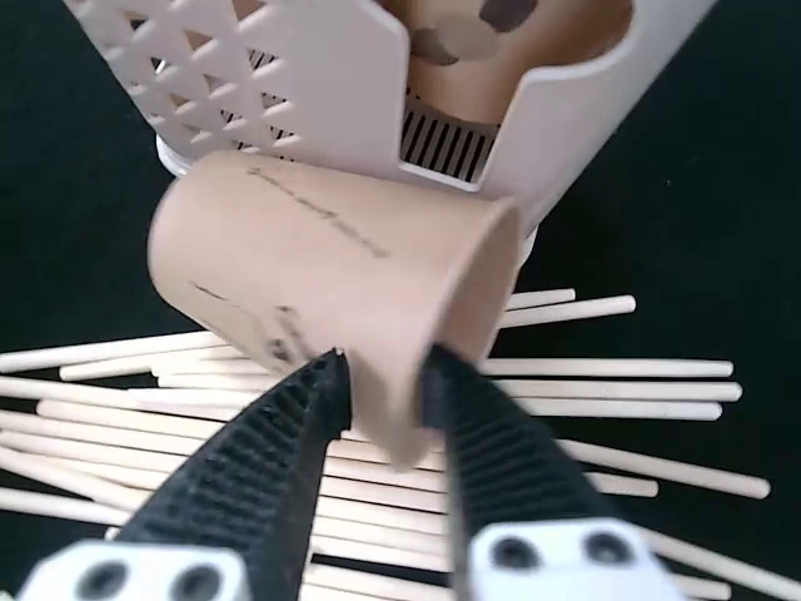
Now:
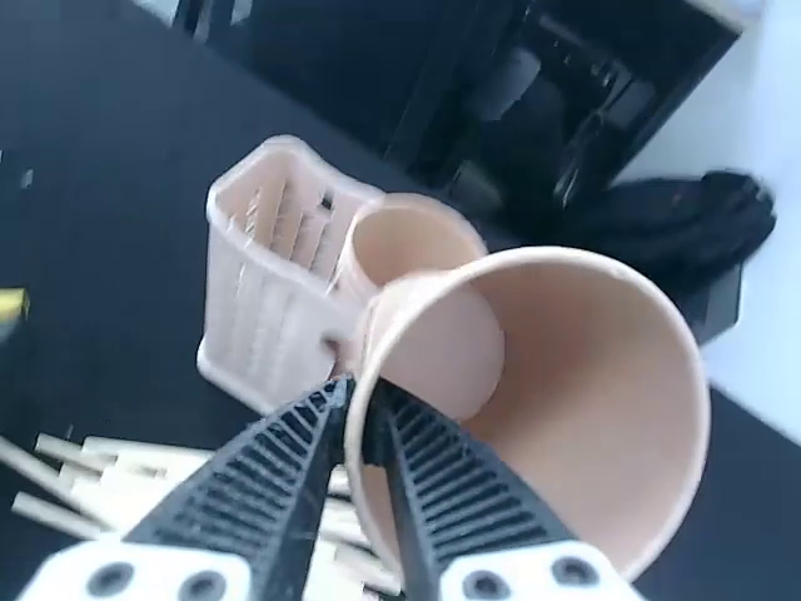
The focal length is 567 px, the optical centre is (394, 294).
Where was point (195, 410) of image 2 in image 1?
hidden
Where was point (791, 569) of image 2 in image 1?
out of view
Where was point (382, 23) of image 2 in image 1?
out of view
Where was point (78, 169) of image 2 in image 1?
out of view
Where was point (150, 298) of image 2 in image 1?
[91, 112]
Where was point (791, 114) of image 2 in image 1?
out of view
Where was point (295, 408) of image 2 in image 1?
on the gripper
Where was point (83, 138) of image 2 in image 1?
out of view
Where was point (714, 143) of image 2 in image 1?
out of view
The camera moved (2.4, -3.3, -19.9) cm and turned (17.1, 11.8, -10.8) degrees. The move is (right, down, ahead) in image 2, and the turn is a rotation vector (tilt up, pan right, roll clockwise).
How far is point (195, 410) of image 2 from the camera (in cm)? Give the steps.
In image 1: hidden, so can't triangulate
Estimated depth ≈ 37.3 cm
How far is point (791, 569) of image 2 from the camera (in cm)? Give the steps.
In image 1: out of view, so can't triangulate
Estimated depth ≈ 44.4 cm
